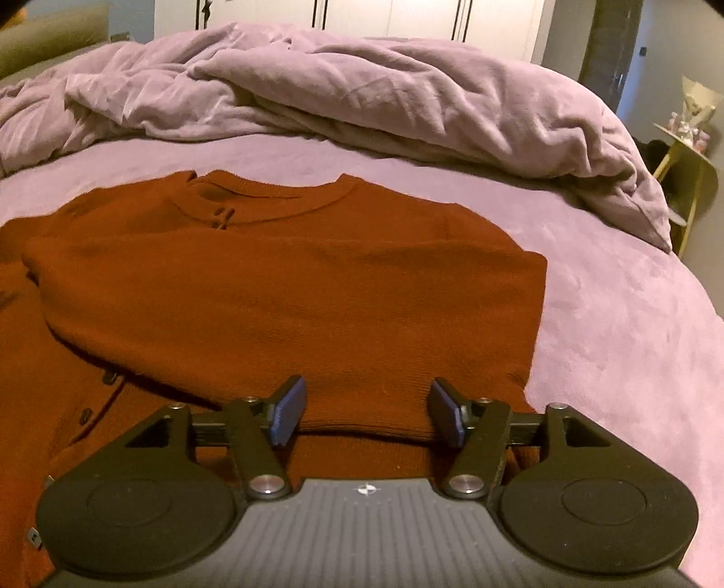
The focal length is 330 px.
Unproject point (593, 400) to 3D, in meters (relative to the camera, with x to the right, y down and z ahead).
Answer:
(0.133, 0.056, 0.160)

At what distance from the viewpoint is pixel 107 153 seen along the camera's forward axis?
401 millimetres

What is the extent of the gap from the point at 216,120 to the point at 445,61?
0.335 meters

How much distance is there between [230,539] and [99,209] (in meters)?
0.342

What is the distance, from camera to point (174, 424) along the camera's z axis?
0.076 meters

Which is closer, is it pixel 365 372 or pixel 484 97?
pixel 365 372

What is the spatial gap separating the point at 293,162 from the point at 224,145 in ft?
0.436

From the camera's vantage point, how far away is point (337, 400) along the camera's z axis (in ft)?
0.472

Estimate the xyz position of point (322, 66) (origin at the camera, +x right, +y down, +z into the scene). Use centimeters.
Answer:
(-5.9, -32.2, 36.9)

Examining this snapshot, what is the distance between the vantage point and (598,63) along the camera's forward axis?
195.8cm

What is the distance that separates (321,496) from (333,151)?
406mm

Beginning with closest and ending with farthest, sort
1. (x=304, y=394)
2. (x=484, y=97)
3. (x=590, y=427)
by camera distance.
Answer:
(x=590, y=427)
(x=304, y=394)
(x=484, y=97)

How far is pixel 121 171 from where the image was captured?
343 millimetres

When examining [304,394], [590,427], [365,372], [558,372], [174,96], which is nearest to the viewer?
[590,427]

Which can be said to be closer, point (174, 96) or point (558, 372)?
point (558, 372)

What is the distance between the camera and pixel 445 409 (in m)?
0.108

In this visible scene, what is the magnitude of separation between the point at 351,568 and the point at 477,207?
0.321 m

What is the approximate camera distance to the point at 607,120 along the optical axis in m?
0.317

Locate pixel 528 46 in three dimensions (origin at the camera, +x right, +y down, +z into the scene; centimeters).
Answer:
(89.6, -143.3, 129.4)

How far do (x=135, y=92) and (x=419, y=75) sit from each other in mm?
494

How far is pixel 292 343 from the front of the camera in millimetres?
163

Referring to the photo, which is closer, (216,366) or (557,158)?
(216,366)

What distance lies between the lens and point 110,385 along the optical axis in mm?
131
